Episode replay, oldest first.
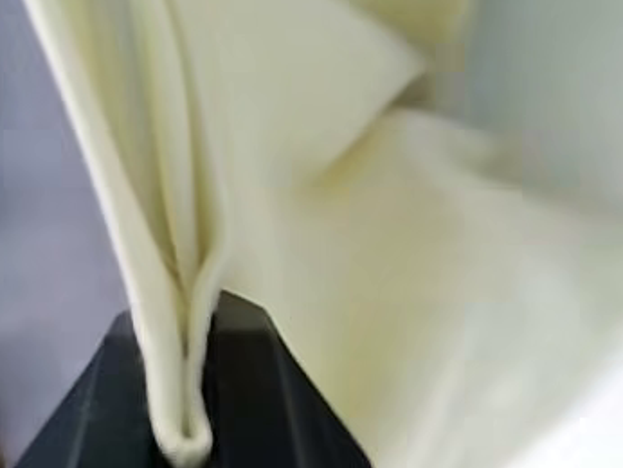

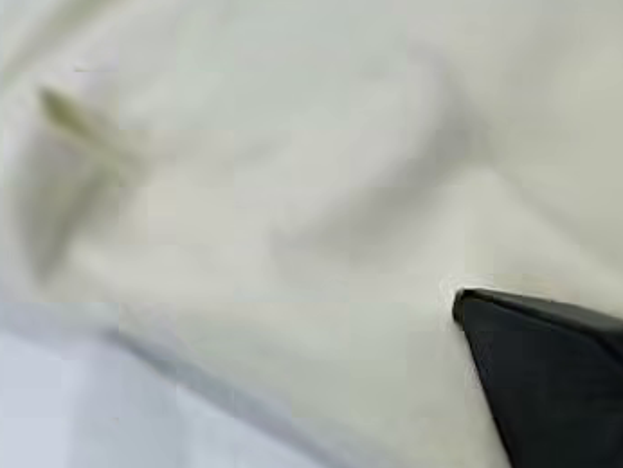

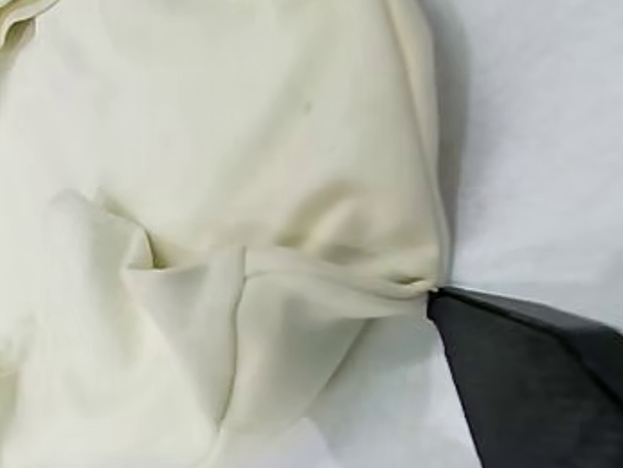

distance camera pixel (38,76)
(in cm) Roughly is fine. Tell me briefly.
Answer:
The photo places pixel (38,76) at a depth of 25 cm.
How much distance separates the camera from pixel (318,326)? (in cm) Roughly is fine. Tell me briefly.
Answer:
The scene depth at pixel (318,326) is 10 cm.
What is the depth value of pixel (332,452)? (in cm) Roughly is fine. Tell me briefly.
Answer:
Pixel (332,452) is at a depth of 11 cm.
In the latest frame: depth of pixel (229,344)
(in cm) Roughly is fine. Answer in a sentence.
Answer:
The distance between the camera and pixel (229,344) comes out to 9 cm.
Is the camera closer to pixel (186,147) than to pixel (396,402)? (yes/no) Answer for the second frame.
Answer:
no
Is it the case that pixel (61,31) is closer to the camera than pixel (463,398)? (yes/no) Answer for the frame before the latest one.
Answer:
no
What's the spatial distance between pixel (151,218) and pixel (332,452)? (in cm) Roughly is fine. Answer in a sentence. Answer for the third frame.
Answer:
The vector from pixel (151,218) to pixel (332,452) has a length of 8 cm.
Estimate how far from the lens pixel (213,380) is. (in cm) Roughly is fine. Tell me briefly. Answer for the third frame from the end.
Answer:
Pixel (213,380) sits 6 cm from the camera.
